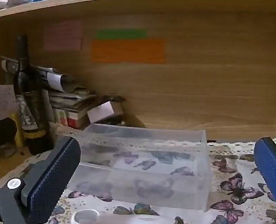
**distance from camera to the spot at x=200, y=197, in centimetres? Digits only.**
30.8

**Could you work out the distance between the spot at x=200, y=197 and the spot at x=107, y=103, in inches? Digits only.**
12.6

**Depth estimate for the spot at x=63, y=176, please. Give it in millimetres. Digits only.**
91

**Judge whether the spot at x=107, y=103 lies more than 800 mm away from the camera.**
No.

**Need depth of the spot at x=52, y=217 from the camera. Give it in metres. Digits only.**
0.293

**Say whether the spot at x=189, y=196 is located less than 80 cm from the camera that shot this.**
Yes.

